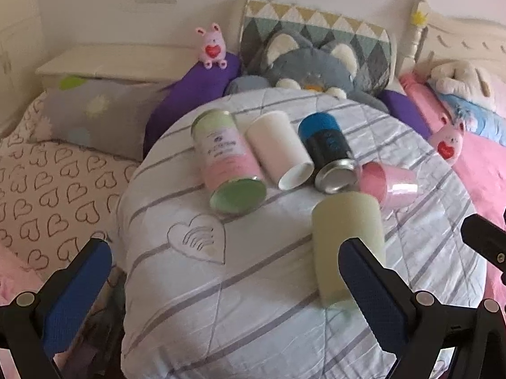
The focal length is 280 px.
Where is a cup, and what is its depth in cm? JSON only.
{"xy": [272, 138], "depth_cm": 34.1}
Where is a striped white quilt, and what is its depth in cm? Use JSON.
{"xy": [225, 311], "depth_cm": 22.9}
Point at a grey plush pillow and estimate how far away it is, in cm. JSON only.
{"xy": [101, 114], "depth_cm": 99.1}
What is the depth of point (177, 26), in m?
1.313
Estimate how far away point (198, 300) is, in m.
0.237
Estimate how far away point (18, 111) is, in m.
1.475
